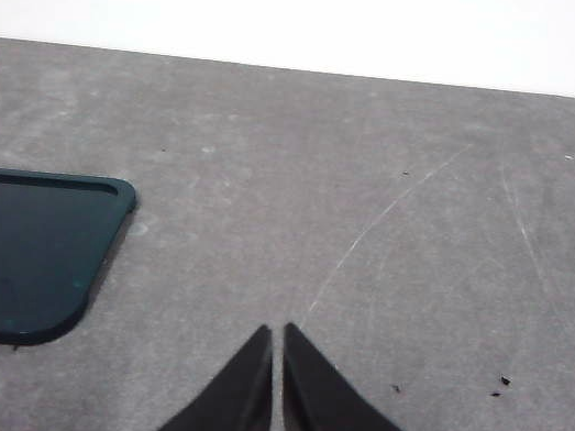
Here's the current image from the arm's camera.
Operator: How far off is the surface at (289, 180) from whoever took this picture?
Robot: about 42.5 cm
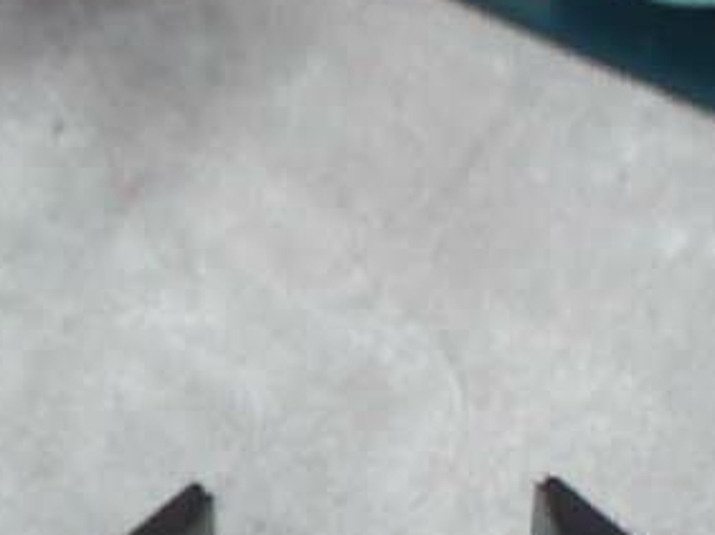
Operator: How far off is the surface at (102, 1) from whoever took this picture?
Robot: about 41.9 cm
